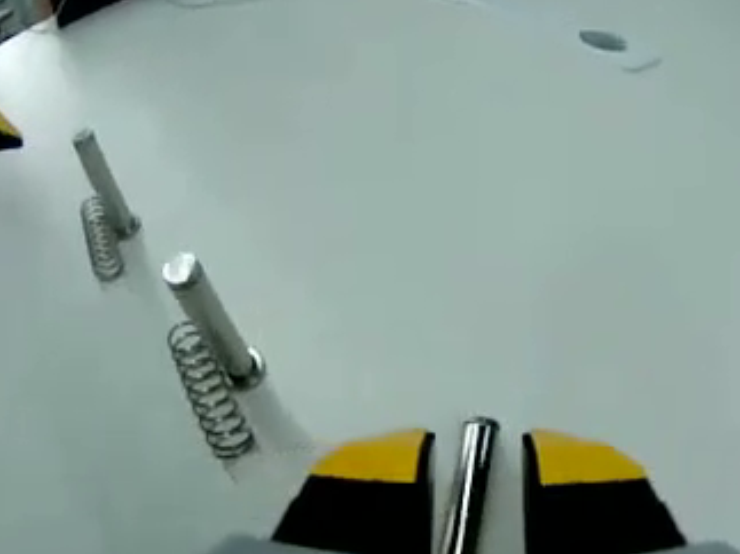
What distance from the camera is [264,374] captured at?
17.1cm

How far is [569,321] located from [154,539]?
0.169m

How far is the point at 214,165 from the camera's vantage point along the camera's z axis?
0.253 meters

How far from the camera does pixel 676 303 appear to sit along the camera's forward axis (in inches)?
6.54

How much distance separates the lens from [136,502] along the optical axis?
0.142 m

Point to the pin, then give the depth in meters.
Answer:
(466, 507), 0.128 meters

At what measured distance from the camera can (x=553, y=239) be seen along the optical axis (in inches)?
7.73

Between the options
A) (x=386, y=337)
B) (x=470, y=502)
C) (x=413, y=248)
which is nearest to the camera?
(x=470, y=502)

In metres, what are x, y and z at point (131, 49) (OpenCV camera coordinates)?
(-0.246, -0.205, 0.395)

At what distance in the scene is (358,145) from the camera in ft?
0.827

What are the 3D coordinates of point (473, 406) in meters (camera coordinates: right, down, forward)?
(0.033, 0.044, 0.155)

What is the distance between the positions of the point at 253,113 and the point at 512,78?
17.0cm

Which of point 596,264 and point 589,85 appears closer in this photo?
point 596,264

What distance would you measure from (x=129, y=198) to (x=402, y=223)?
0.154m

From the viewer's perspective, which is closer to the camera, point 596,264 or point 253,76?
point 596,264

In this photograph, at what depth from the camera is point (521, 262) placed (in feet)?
0.626

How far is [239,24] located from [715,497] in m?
0.475

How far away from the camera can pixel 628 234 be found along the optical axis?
19.3 cm
